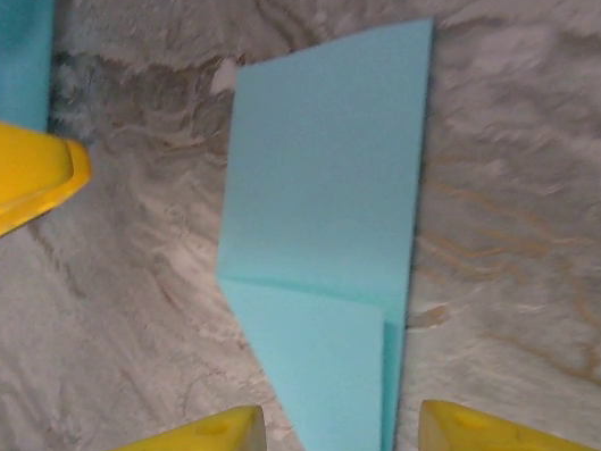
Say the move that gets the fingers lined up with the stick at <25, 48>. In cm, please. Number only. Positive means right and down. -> [-20.8, -7.3]
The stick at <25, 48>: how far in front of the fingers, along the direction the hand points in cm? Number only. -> 25.6
